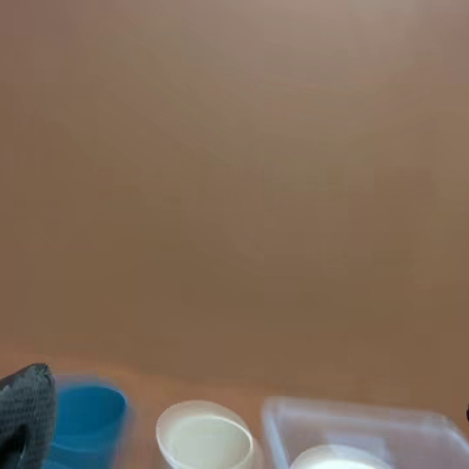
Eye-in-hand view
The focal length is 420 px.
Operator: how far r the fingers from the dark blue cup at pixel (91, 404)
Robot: Around 39.5 cm, I'd say.
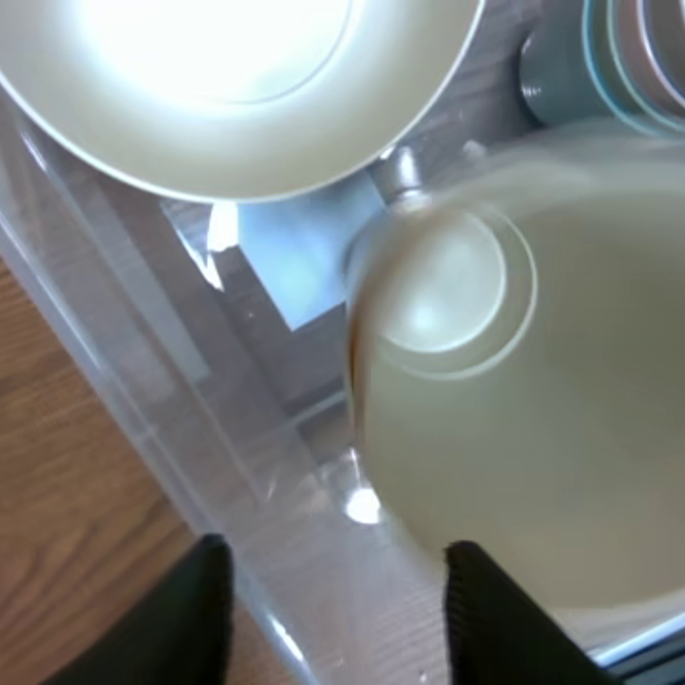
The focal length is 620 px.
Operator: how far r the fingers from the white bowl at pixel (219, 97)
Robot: Around 21.4 cm, I'd say.
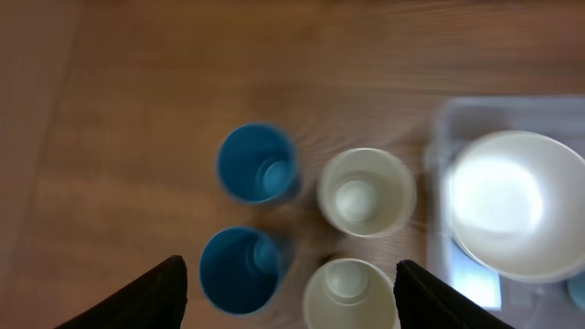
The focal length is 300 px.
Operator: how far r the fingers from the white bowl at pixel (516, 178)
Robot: Around 42.9 cm, I'd say.
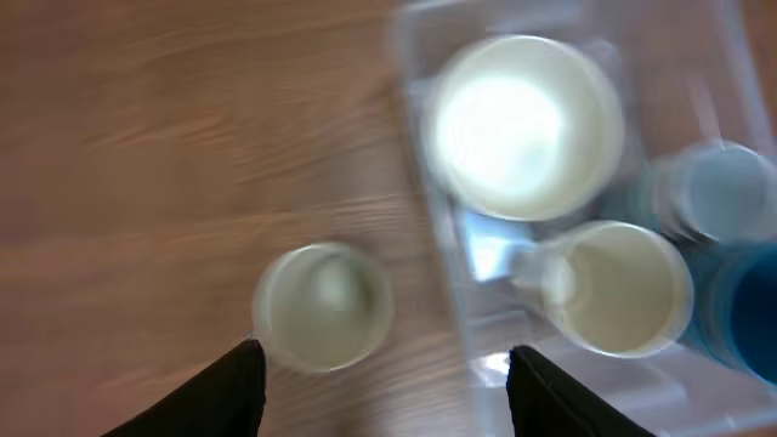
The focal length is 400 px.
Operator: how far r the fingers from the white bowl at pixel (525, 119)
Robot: Around 38.1 cm, I'd say.
